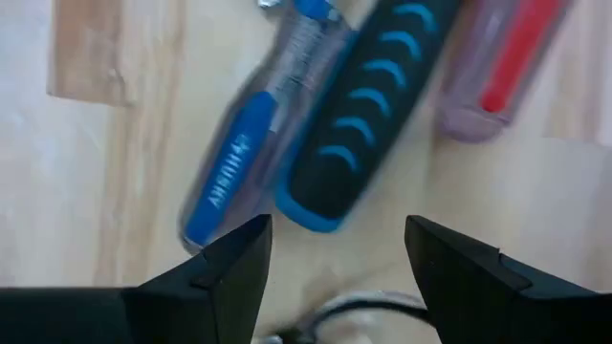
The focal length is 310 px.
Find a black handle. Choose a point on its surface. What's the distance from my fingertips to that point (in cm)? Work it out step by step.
Where the fingertips would meet: at (337, 228), depth: about 11.0 cm
Black handle: at (370, 96), depth: about 9.7 cm
Forward = object depth - fingertip depth = 9.7 - 11.0 = -1.3 cm
Right of the fingertips: about 0.9 cm
Down from the fingertips: about -4.3 cm
Distance = sqrt(forward^2 + right^2 + down^2) = sqrt((-1.3)^2 + 0.9^2 + (-4.3)^2) = 4.6 cm
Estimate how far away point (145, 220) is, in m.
0.147
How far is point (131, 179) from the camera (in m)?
0.145
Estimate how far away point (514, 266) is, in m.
0.067
